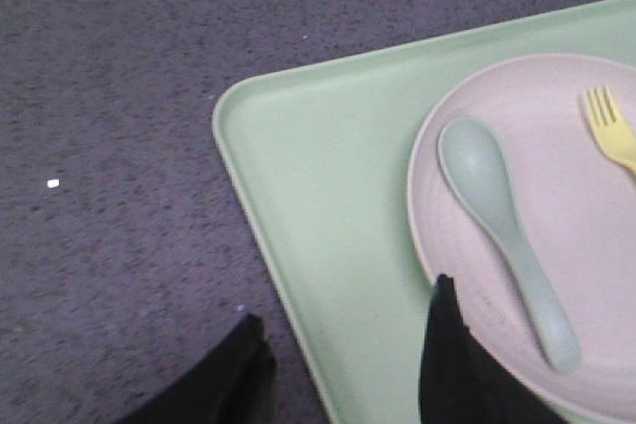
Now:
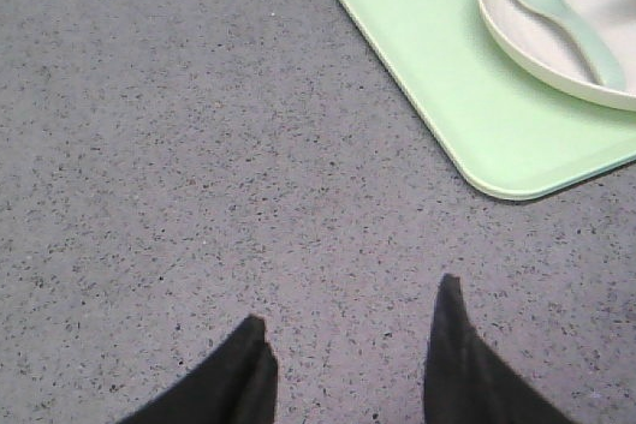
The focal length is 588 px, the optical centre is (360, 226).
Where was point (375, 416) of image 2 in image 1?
out of view
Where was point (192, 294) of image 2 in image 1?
out of view
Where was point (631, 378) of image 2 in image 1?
out of view
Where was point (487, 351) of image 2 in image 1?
on the gripper
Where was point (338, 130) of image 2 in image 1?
hidden
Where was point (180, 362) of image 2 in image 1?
out of view
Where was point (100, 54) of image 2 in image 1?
out of view
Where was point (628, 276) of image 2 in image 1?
out of view
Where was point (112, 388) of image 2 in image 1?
out of view
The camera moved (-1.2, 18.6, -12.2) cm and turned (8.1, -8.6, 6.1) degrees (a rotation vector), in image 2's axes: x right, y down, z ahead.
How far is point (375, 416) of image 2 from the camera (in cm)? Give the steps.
Same point in image 1: out of view, so can't triangulate
Estimated depth ≈ 27.7 cm
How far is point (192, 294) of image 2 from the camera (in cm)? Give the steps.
Same point in image 1: out of view, so can't triangulate
Estimated depth ≈ 31.8 cm
